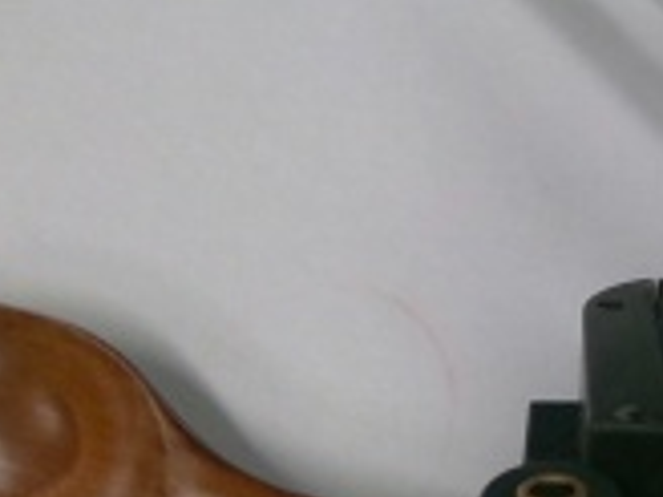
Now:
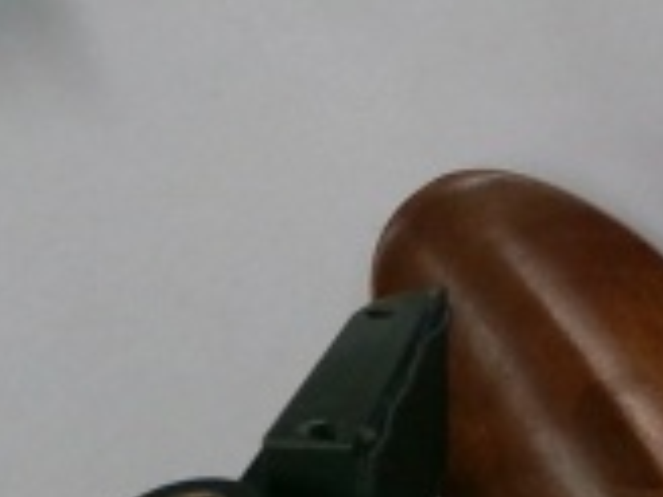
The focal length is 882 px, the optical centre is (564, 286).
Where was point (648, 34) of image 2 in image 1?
[117, 90]
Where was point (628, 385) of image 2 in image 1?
out of view
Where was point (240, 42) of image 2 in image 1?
out of view
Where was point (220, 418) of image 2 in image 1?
out of view
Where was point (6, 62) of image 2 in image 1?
out of view
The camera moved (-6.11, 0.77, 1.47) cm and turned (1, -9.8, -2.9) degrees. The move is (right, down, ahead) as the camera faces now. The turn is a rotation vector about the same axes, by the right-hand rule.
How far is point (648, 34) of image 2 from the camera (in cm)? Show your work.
Match in image 1: (117, 90)
Lens distortion: small
With the camera's turn undone = (117, 90) rotated by (-1, 9.8, 2.9) degrees = (303, 101)
Disparity in x = 303 − 648 = -345 px
Pixels from centre = 303 − 564 = -261 px
Depth = (focal length × move right − pixels from centre × move ahead) / disparity = (882 × (-6.11) − (-261) × 1.47) / (-345) = (-5389.02 − (-383.67)) / (-345) = -5005.35 / (-345) = 14.5 cm
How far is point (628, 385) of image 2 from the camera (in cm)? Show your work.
Match in image 1: out of view, so can't triangulate
Estimated depth ≈ 8.7 cm
